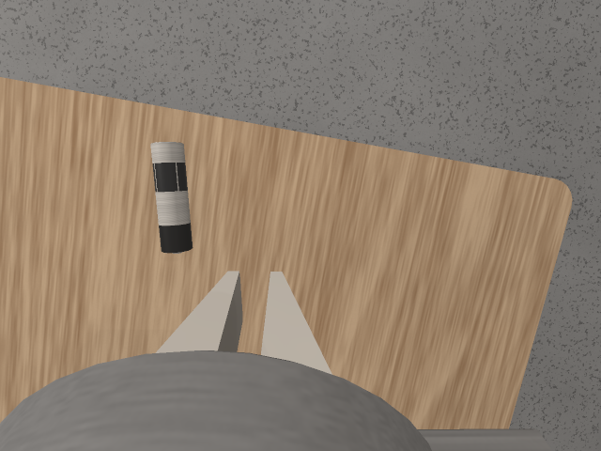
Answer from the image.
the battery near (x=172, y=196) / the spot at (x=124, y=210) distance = 3.2 centimeters
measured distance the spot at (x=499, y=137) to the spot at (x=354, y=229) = 8.5 centimeters
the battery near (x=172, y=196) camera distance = 15.4 centimeters
